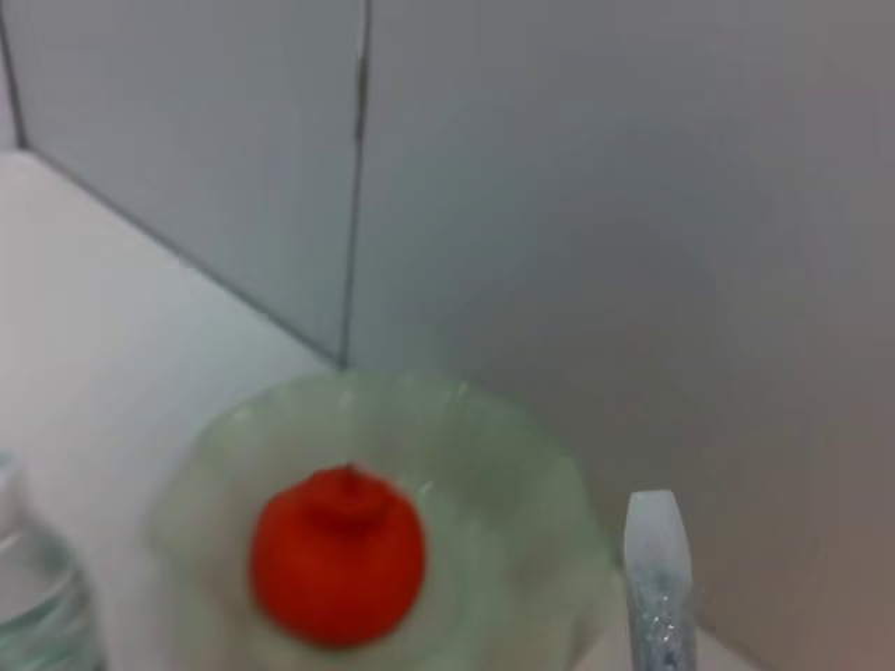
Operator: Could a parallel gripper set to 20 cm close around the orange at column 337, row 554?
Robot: Yes
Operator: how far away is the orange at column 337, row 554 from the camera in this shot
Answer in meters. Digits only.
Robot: 0.393
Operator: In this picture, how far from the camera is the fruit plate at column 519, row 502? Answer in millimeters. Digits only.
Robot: 458
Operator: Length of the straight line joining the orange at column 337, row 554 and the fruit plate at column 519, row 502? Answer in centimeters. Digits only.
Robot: 11.1
